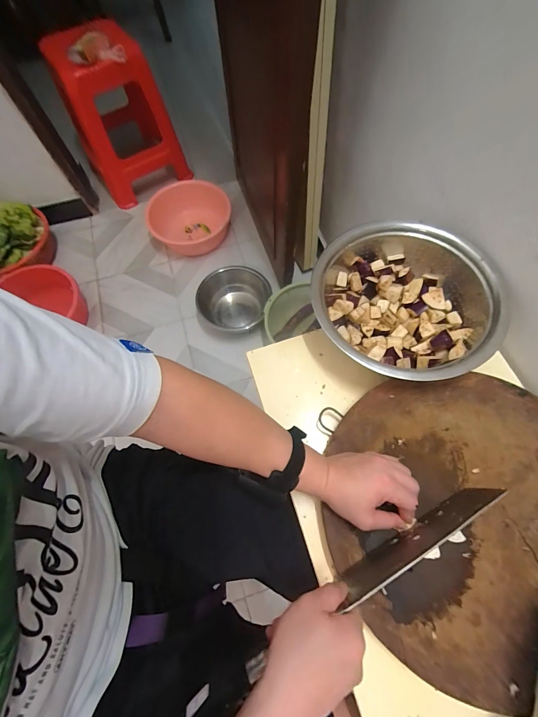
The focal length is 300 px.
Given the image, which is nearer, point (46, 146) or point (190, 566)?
point (190, 566)

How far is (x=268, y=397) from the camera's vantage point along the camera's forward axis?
0.49 meters

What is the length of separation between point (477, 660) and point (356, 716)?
7.09 inches

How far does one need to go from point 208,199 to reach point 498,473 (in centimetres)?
123.2

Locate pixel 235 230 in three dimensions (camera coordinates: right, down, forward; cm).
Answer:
(-14.2, -54.8, 126.4)

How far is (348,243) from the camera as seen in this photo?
1.645 ft

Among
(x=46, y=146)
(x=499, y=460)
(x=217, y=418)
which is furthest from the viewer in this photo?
(x=46, y=146)

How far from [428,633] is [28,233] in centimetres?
146.5

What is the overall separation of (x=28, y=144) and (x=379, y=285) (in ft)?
3.95

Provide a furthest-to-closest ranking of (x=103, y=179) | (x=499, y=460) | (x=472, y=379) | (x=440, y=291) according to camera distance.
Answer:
(x=103, y=179)
(x=440, y=291)
(x=472, y=379)
(x=499, y=460)

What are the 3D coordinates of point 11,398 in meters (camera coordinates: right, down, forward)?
(-0.167, 0.026, 0.192)

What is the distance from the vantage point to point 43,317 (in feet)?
0.71

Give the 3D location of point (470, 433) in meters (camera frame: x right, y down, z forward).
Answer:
(0.282, 0.105, 0.415)

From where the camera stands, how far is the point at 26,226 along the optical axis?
1.04 metres

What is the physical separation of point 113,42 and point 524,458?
57.62 inches

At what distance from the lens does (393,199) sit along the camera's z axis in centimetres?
102.7

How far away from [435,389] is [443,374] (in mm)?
51

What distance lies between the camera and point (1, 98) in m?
0.82

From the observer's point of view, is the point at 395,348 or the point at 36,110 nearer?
the point at 395,348

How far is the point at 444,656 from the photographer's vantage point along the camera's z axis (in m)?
0.33

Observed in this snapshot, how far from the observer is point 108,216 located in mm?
1283

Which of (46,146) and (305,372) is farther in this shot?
(46,146)

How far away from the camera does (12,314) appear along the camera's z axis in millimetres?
196
